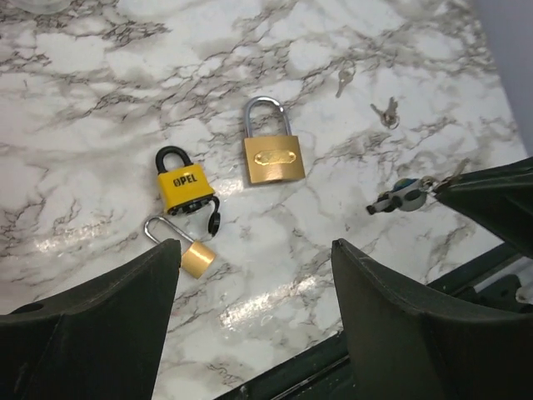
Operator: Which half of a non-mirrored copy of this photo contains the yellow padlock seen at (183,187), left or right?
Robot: left
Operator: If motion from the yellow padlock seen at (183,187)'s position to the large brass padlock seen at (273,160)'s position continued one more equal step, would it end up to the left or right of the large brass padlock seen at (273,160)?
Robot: right
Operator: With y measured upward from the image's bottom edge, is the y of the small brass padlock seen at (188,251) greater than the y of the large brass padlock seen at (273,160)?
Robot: no
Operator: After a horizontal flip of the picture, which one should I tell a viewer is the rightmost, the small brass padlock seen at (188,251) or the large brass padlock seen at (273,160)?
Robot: the small brass padlock
